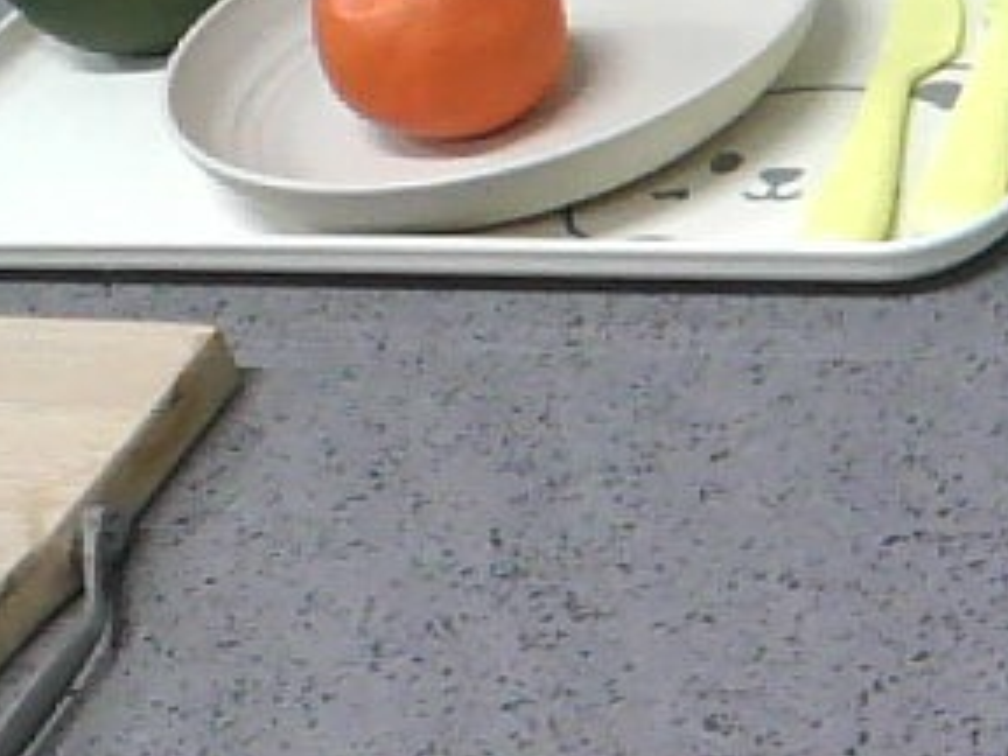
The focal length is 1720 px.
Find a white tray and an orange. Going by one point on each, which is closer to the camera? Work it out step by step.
White tray: at (36, 155), depth ~ 55.6 cm
Orange: at (442, 36), depth ~ 46.7 cm
Comparison: 46.7 < 55.6
Closer to the camera: orange
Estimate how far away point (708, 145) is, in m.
0.48
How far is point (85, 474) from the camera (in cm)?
39.6
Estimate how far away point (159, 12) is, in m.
0.57
